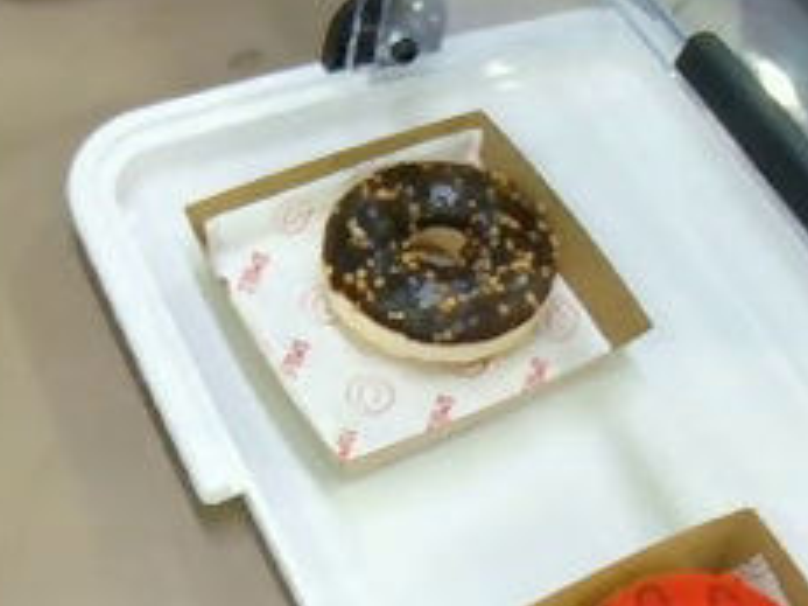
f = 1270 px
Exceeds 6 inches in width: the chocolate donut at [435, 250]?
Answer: no
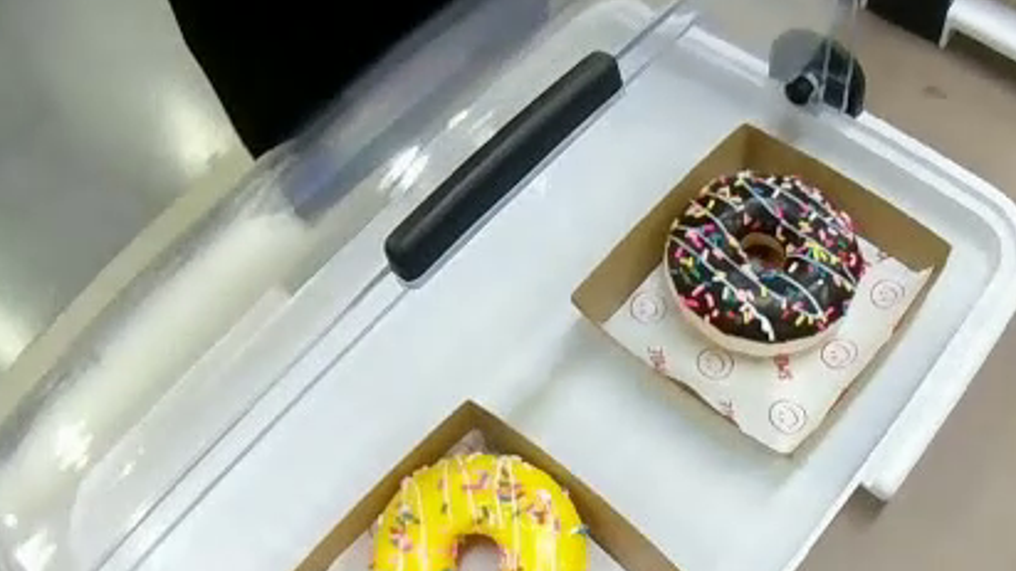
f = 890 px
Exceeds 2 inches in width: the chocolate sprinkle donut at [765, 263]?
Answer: yes
